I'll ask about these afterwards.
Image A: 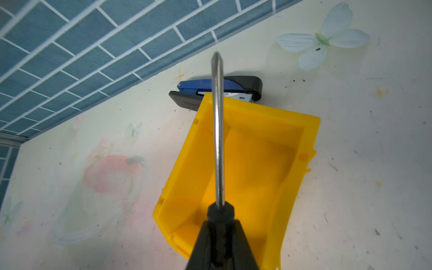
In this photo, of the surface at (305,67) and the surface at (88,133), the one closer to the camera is the surface at (305,67).
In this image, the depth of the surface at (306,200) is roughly 0.183 m.
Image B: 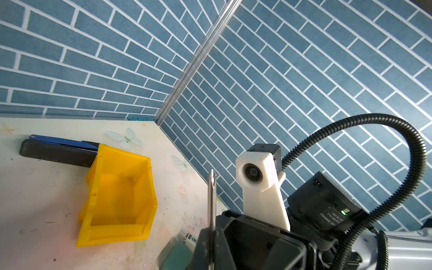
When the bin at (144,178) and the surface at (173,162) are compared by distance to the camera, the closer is the bin at (144,178).
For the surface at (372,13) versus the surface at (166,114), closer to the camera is the surface at (372,13).
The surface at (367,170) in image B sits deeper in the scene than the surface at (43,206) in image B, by 0.252 m.
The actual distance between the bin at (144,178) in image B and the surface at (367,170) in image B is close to 0.723 m.
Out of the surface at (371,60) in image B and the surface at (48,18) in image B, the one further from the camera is the surface at (371,60) in image B.
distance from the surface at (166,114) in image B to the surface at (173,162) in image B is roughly 0.267 m
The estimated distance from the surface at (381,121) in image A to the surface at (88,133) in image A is 0.574 m.
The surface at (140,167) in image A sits 0.294 m from the camera.
